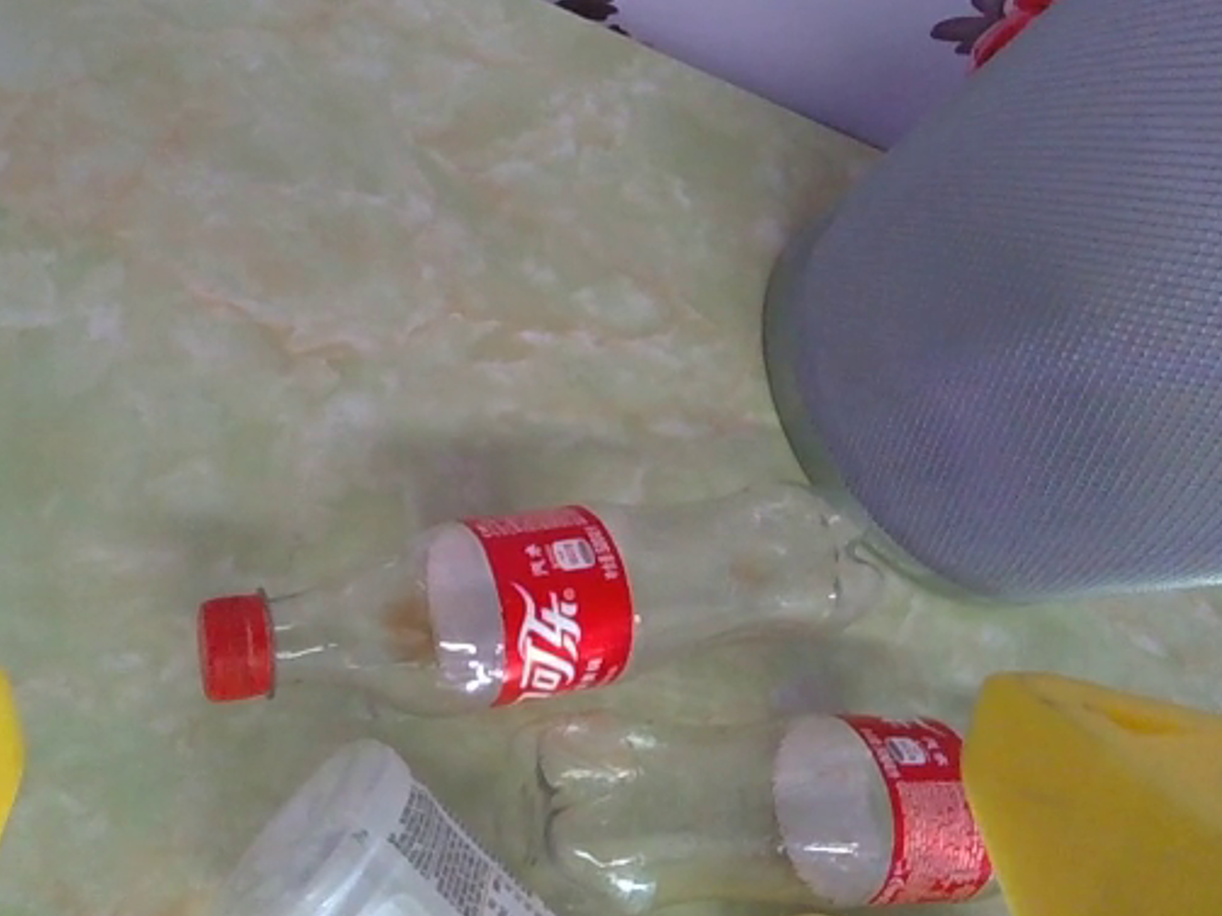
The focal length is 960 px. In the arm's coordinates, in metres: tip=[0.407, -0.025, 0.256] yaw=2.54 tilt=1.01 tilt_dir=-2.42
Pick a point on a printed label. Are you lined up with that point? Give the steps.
Printed label: at (567, 608)
Spot straight below the gripper: (204, 761)
Error right in the picture ≈ 0.095 m
Error up in the picture ≈ 0.045 m
Picture right, in the arm's axes = (cos(yaw), sin(yaw)) = (cos(2.54), sin(2.54)) = (-0.824, 0.566)
Picture up, in the arm's axes = (-sin(yaw), cos(yaw)) = (-0.566, -0.824)
Move = error right × picture right + error up × picture up = 0.095 × (-0.824, 0.566) + 0.045 × (-0.566, -0.824) = (-0.104, 0.017) m
Target = tip + move = (0.407, -0.025) + (-0.104, 0.017) = (0.303, -0.008) m
Distance to move = √((-0.104)² + 0.017²) = 0.105 m
Lined up (within 0.02 m)? 0.105 ≥ 0.02, so no
